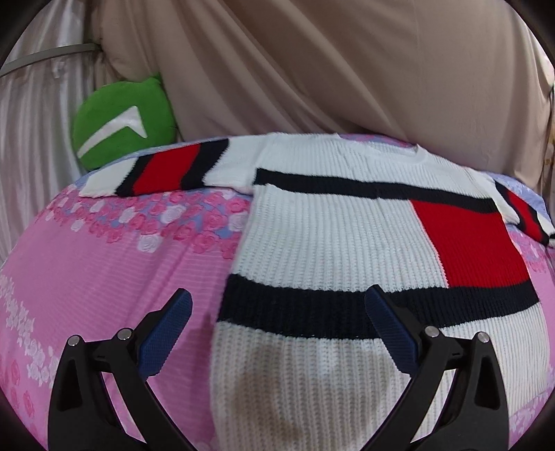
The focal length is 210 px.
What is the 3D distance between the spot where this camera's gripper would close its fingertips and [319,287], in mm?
58

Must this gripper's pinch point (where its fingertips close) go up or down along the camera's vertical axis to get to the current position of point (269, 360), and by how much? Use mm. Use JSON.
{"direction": "down", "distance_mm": 59}

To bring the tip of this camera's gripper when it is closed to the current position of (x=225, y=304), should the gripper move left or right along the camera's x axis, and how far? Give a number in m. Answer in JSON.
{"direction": "left", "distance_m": 0.039}

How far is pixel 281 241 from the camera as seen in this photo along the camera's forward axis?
0.21 meters

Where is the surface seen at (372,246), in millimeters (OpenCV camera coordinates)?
(98, 21, 203)

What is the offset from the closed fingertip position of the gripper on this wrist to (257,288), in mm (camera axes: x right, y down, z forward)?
(-16, 16, 39)

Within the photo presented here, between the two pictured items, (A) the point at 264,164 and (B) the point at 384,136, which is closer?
(A) the point at 264,164

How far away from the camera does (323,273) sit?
0.18m

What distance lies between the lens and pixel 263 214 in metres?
0.24

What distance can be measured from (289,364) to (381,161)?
0.35 metres

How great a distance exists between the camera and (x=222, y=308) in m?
0.15

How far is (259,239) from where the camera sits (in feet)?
0.69

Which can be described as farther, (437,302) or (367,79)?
(367,79)

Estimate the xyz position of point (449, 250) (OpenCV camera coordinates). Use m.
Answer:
(0.206, 0.029, 0.192)

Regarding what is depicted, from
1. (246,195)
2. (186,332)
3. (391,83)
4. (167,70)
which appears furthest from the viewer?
(167,70)

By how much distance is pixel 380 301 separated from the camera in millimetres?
92

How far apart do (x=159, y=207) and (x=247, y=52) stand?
376mm

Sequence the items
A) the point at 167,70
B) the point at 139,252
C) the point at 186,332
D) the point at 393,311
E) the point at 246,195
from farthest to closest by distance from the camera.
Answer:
1. the point at 167,70
2. the point at 246,195
3. the point at 139,252
4. the point at 186,332
5. the point at 393,311

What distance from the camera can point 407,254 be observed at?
0.19m

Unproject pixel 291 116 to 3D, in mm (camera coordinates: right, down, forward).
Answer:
(35, -267, 467)

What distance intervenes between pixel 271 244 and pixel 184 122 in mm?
477

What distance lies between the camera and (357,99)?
1.246 feet

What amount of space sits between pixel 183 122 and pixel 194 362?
1.832 feet

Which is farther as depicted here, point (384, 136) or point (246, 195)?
point (384, 136)

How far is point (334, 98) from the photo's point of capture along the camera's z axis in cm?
40.4

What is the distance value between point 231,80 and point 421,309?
1.764ft

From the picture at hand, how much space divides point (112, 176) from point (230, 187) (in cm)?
28.0
